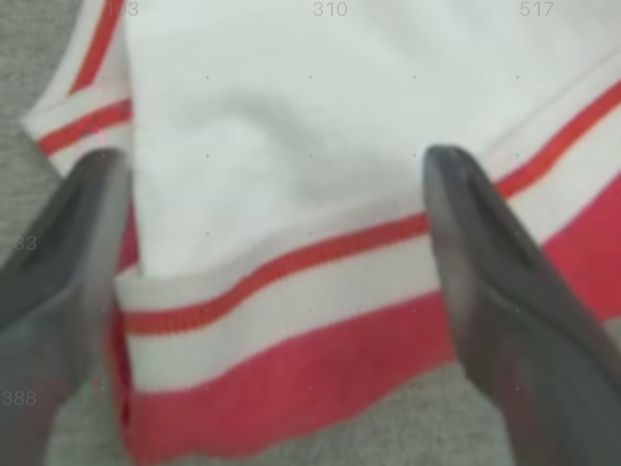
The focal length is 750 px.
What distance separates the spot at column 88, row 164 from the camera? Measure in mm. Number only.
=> 98
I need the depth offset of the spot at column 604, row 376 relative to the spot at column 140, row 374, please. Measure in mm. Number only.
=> -39
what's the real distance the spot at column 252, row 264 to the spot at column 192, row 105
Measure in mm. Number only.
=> 28
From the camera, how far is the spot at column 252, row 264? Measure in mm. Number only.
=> 120
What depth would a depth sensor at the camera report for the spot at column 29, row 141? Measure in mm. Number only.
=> 127
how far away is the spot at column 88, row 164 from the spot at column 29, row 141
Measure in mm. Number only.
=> 35
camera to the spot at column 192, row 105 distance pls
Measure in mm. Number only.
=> 121
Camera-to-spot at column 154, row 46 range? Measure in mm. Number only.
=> 122
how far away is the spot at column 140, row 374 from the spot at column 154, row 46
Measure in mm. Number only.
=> 53
